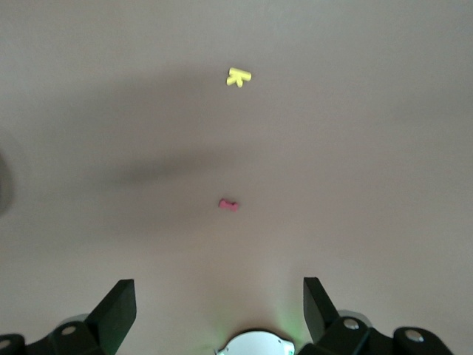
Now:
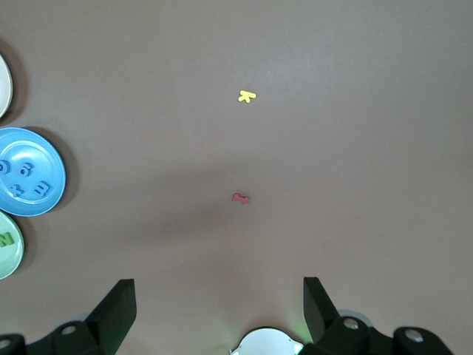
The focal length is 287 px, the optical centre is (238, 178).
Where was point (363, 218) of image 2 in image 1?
[370, 223]
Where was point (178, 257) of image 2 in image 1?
[154, 267]
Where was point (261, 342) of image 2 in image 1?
[250, 343]
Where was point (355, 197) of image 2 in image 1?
[364, 202]
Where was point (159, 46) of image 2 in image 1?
out of view
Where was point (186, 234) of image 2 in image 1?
[162, 243]
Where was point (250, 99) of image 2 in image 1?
[243, 81]
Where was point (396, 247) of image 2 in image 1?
[400, 251]
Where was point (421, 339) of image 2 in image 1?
on the gripper
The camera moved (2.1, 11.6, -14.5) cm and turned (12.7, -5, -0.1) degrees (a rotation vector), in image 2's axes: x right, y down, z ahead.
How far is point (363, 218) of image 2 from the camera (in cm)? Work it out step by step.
In image 1: (370, 223)
Lens distortion: small
With the camera's turn undone = (370, 223) rotated by (-12.7, 5, 0.1) degrees = (412, 296)
Parallax in y = 296 - 218 = 78 px
Pixels from centre = 296 - 178 = 118 px
Depth = (focal length × move down - pixels from centre × move ahead) / parallax = (287 × 11.6 - 118 × (-14.5)) / 78 = (3329.2 - (-1711)) / 78 = 5040.2 / 78 = 64.6 cm
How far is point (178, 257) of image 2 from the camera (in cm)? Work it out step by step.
In image 1: (154, 267)
Lens distortion: small
With the camera's turn undone = (154, 267) rotated by (-12.7, 5, 0.1) degrees = (173, 340)
Parallax in y = 340 - 257 = 83 px
Pixels from centre = 340 - 178 = 162 px
Depth = (focal length × move down - pixels from centre × move ahead) / parallax = (287 × 11.6 - 162 × (-14.5)) / 83 = (3329.2 - (-2349)) / 83 = 5678.2 / 83 = 68.4 cm
